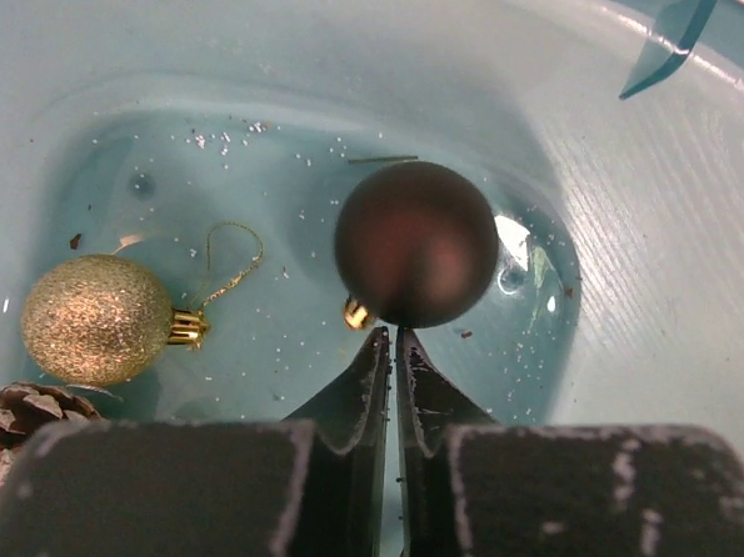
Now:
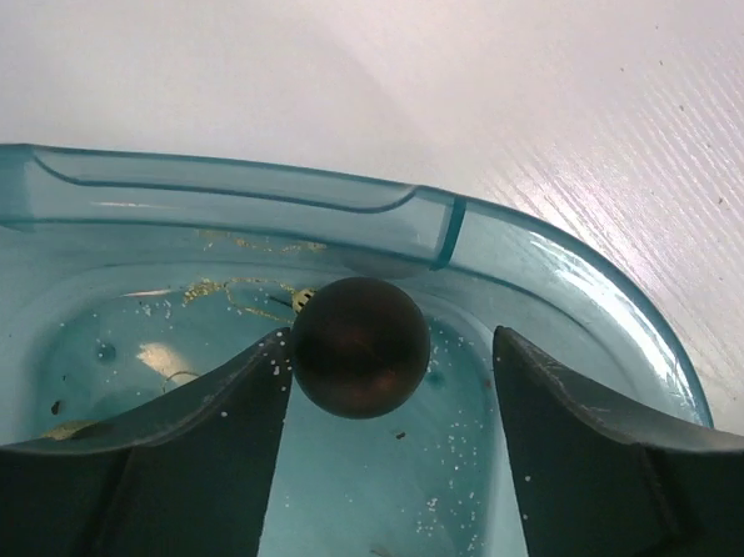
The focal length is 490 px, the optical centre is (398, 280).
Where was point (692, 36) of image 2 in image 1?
out of view
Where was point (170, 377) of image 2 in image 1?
[217, 227]
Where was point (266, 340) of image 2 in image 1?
on the gripper
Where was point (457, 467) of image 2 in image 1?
[519, 379]
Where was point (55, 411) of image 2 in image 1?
[74, 245]
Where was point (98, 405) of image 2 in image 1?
[126, 246]
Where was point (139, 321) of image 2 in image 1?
[189, 153]
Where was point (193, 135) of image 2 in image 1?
out of view
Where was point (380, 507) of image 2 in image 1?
hidden
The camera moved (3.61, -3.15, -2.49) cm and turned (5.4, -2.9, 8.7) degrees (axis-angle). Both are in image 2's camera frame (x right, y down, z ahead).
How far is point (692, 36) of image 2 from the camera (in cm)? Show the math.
In image 1: out of view, so can't triangulate
Estimated depth ≈ 19.5 cm
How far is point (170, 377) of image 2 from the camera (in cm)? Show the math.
In image 1: (217, 227)
Lens distortion: small
Without the rotation = (217, 227) rotated by (-5.4, 2.9, -8.7) degrees = (243, 299)
Parallax in y = 299 - 377 = -78 px
Pixels from centre = 299 - 280 = 19 px
Depth = (focal length · move down - pixels from centre · move ahead) / parallax = (490 · (-3.15) - 19 · (-2.49)) / (-78) = (-1543.5 - (-47.31)) / (-78) = -1496.19 / (-78) = 19.2 cm
